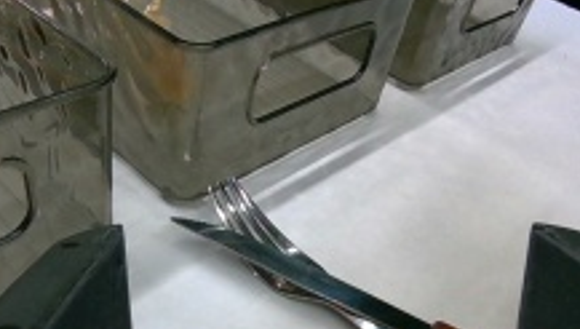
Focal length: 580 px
How far from the camera would you say pixel (557,148) is in centimetres?
35
How far from the camera would you say pixel (46,41) is in centimetres?
20
How far from the camera would you say pixel (6,140) is in centimetres?
16
How far from the camera would you say pixel (134,244) is in centimetres?
23
How far from the camera would you say pixel (316,164) is in centimetres?
29
How far from the camera would you say pixel (354,196) is in centimetres?
28
Please verify whether the lens is less than 30 cm from pixel (142,185). Answer yes or no.
Yes
Give the 3D distance separating pixel (6,140) and pixel (354,196). (in centimetres)
16
